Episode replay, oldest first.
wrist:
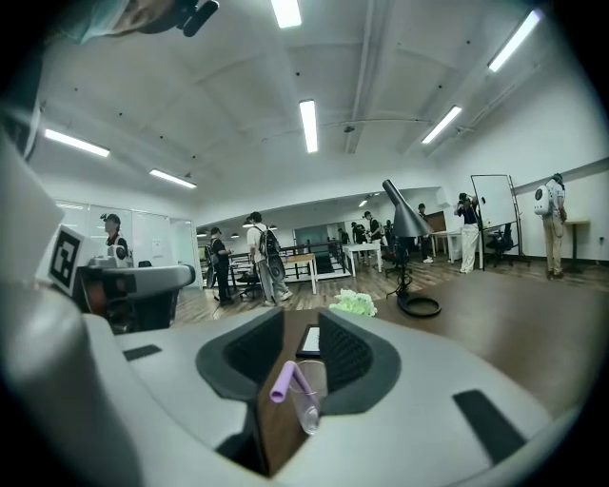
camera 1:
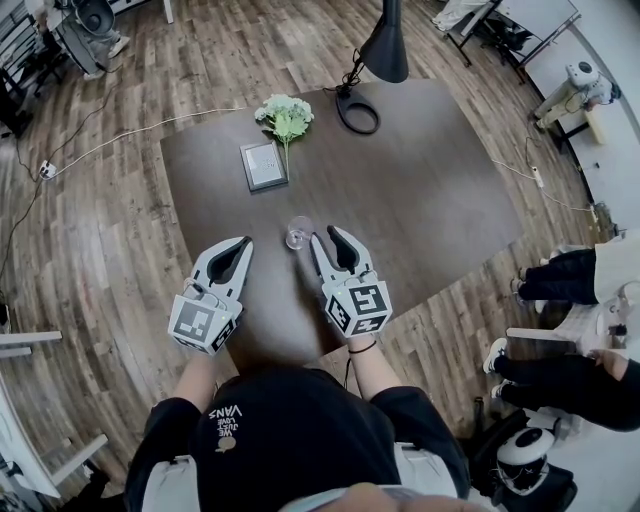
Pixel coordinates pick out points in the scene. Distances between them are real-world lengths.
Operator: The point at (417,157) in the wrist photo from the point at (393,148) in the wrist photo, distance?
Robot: ~0.81 m
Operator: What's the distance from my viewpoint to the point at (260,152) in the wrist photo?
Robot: The camera is 3.41 m from the point at (260,152) in the wrist photo.
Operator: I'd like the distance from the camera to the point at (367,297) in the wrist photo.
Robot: Looks like 0.50 m.
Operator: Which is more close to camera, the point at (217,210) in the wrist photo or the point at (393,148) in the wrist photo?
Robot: Going with the point at (393,148) in the wrist photo.
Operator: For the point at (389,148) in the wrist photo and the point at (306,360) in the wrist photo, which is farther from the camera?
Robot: That's the point at (389,148) in the wrist photo.
